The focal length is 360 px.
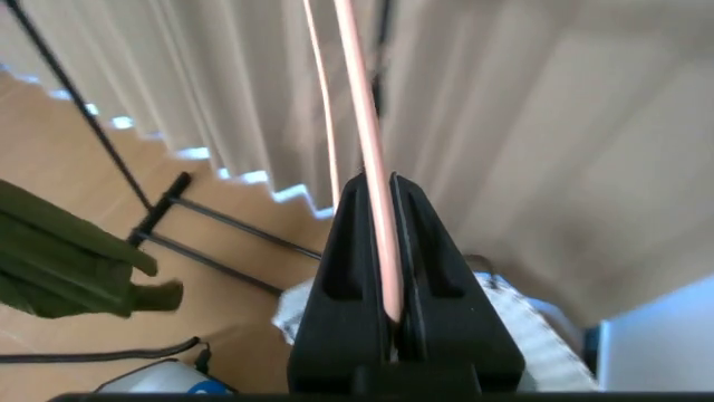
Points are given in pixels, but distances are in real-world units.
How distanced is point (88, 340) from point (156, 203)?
45.6 centimetres

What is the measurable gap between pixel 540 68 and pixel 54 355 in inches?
56.43

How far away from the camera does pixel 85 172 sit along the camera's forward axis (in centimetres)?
134.8

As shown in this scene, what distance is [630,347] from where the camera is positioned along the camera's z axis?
35.53 inches

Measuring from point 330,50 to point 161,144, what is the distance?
3.094 feet

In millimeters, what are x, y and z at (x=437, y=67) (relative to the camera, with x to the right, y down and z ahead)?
(167, -257, 714)

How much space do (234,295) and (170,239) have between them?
11.86 inches

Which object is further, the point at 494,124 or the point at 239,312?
the point at 239,312

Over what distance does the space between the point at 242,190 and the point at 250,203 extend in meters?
0.065

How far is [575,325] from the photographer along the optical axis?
1.140m

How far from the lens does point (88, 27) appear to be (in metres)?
0.989

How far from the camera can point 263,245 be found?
121.1 centimetres

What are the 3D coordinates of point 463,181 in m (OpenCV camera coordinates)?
(0.296, -0.047, 0.975)

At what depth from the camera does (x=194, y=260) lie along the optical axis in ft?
3.883

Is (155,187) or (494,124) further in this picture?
(155,187)

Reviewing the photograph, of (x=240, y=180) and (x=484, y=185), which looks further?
(x=240, y=180)

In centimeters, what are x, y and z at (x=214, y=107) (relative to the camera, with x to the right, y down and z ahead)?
(-39.0, -25.9, 103.3)

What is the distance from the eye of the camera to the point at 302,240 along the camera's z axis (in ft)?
4.041

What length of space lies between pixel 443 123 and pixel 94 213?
121.1 centimetres

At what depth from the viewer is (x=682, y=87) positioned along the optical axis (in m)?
0.615

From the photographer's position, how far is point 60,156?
1.380 metres
